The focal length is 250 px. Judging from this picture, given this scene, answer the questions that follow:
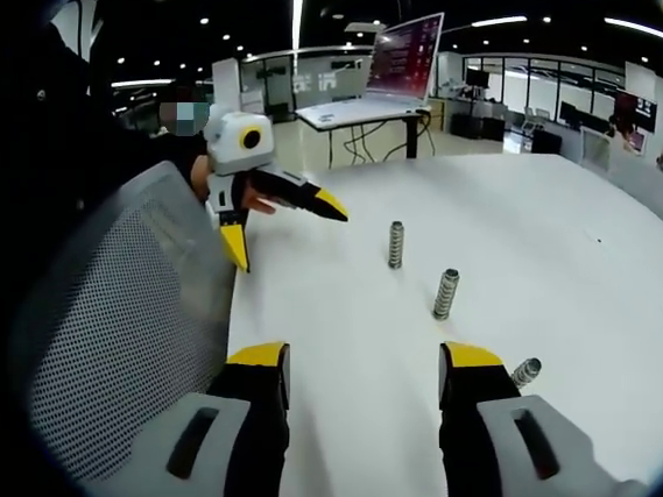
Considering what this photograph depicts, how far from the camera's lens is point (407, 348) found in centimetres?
20.0

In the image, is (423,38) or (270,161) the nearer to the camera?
(270,161)

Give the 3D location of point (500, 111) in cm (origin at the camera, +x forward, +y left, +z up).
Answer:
(364.6, -345.5, 287.0)

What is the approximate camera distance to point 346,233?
1.191 feet

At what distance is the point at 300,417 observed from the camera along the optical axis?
0.524 feet

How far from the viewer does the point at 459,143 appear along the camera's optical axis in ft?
11.46

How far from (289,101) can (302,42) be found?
1.52 metres

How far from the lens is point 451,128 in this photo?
4.06 meters

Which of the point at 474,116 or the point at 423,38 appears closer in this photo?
the point at 423,38

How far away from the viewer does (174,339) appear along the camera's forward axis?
200mm

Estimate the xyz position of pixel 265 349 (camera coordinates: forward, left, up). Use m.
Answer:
(0.100, 0.030, -0.045)

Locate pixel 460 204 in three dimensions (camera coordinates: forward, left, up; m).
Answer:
(0.400, -0.234, 0.080)

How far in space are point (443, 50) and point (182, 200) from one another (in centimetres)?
653.3

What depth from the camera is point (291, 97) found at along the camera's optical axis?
488.7cm

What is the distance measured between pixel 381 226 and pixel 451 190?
8.19 inches

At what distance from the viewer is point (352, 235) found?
0.36 m

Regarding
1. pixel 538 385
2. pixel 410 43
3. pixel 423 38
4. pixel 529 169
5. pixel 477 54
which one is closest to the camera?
pixel 538 385

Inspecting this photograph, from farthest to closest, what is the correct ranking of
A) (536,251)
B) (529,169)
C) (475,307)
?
(529,169) > (536,251) > (475,307)

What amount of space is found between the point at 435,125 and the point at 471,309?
5013mm

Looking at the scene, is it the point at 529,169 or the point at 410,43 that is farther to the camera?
the point at 529,169

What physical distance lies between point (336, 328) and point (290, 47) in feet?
20.23

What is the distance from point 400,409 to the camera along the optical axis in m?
0.15

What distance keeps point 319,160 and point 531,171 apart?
2.48 meters
